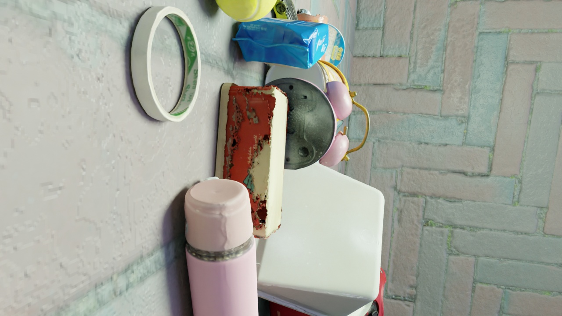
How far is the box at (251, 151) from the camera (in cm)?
46.3
